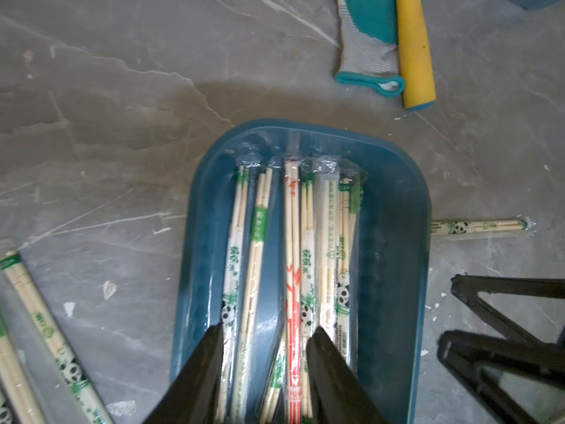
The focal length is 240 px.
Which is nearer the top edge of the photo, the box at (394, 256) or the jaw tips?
The box at (394, 256).
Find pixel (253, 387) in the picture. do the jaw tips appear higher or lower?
Higher.
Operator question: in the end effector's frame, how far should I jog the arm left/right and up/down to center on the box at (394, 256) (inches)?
4.1 inches to the right and 1.1 inches down.
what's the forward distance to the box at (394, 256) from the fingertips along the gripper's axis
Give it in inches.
3.5 inches.
